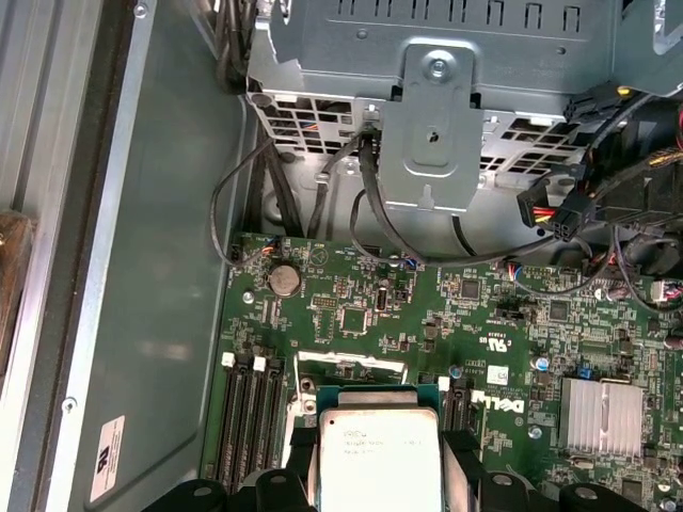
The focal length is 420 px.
Between the surface at (174, 399) and the surface at (286, 51), the lens is nearest to the surface at (286, 51).
Of the surface at (99, 168) and the surface at (511, 181), the shallower in depth is the surface at (99, 168).
From the camera's viewpoint, the closer of the surface at (238, 132) and the surface at (163, 417) is the surface at (163, 417).
The Euclidean distance from the surface at (174, 399) to the surface at (163, 417) measures 1.3 centimetres.
Looking through the camera, the surface at (329, 220) is about 30.6 centimetres away.
